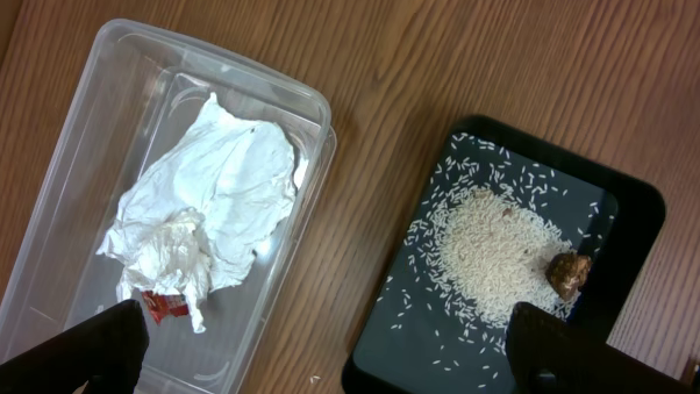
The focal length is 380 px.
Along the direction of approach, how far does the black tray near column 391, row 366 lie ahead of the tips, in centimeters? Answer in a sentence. Moving straight along its axis, the tool tip reaches the level of the black tray near column 391, row 366 after 18.6 centimeters.
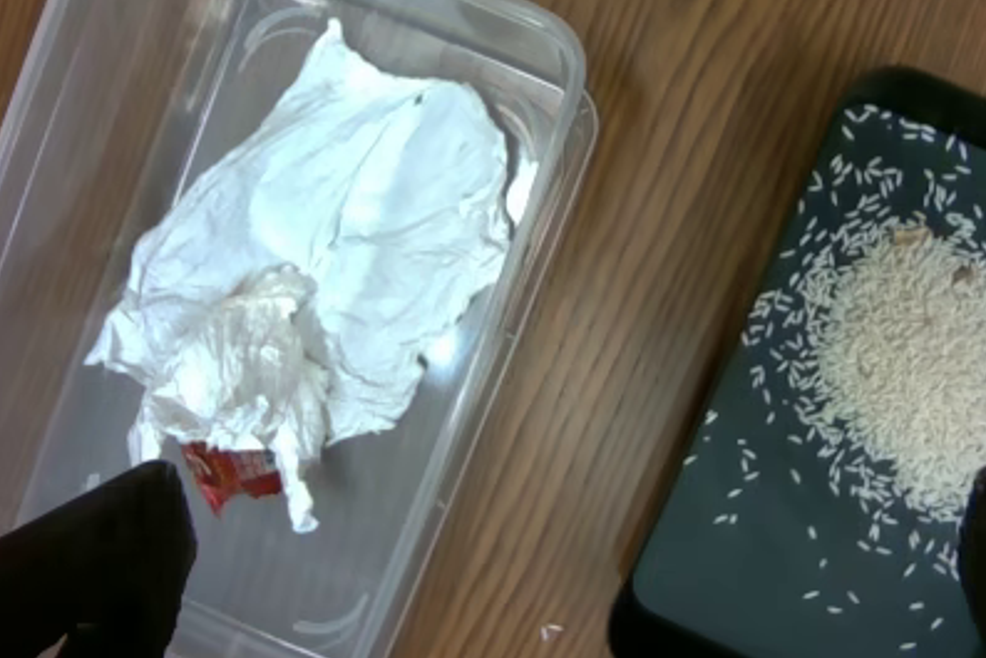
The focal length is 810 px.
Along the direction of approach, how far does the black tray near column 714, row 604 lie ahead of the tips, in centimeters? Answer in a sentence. Moving straight along its axis, the tool tip reaches the level of the black tray near column 714, row 604 after 18.6 centimeters.
